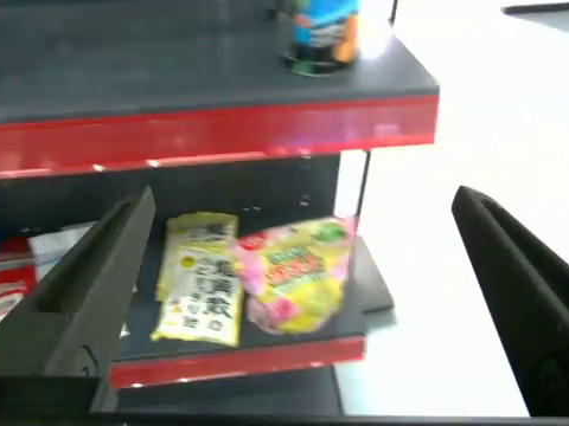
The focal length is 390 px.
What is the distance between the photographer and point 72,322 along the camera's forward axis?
0.235ft

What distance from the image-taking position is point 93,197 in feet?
2.354

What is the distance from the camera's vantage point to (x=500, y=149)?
1.866 meters

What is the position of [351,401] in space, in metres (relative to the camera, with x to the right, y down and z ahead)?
(0.193, 0.543, 1.120)

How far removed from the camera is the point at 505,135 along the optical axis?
192.9cm

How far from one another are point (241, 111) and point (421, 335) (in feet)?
3.855

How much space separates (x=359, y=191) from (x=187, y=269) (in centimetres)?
54.7

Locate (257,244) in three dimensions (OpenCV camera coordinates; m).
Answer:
(-0.034, 0.042, 0.510)

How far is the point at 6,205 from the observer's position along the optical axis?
69.5 cm

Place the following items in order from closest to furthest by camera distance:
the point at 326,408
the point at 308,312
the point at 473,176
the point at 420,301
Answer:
the point at 308,312 → the point at 326,408 → the point at 420,301 → the point at 473,176

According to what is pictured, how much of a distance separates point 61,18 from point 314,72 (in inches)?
13.23

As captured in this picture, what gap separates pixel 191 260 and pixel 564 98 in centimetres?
233.9

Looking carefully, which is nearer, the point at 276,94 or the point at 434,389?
the point at 276,94

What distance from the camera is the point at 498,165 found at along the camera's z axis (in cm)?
180.3

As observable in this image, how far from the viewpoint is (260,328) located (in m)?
0.621

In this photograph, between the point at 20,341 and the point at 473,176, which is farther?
the point at 473,176

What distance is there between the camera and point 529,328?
0.285 ft

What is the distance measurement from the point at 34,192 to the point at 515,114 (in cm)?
216.3

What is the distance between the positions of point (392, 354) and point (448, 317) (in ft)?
0.799

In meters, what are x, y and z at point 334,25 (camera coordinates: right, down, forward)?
(0.039, -0.144, 0.299)

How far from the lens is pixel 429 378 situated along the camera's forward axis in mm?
1175

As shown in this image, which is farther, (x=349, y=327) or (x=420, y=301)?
(x=420, y=301)

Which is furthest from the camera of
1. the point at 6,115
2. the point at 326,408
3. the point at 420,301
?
the point at 420,301
